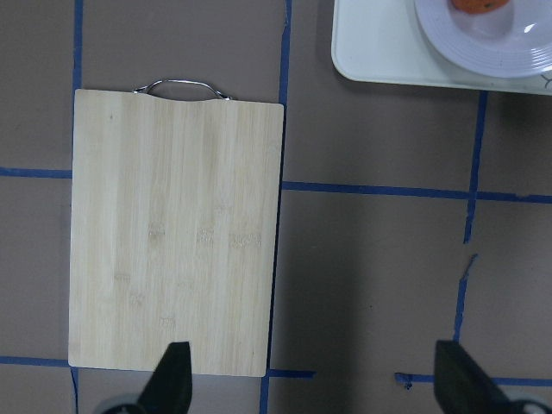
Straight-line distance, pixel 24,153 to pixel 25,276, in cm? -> ~14.9 centimeters
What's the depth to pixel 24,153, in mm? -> It's about 467 millimeters away.
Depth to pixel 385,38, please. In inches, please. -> Somewhere near 18.2 inches.
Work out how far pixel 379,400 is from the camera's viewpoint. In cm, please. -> I'd estimate 51.2 centimeters.
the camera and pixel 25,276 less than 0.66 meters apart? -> yes
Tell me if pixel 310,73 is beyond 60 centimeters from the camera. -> no
